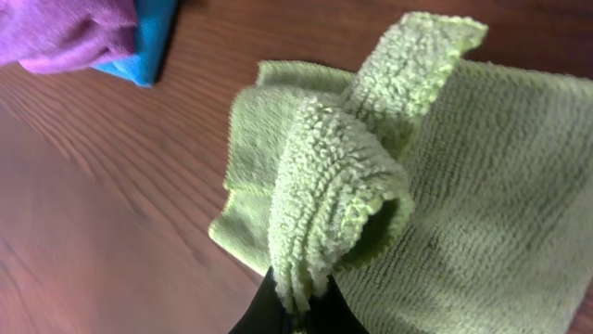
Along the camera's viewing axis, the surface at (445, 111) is 12.5 centimetres out.
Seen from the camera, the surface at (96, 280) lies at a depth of 30.7 centimetres.
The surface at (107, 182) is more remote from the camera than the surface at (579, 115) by 18.5 centimetres.
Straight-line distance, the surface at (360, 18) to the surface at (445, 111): 6.9 centimetres.
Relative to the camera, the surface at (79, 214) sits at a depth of 32.5 centimetres.
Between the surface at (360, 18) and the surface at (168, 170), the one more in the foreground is the surface at (360, 18).
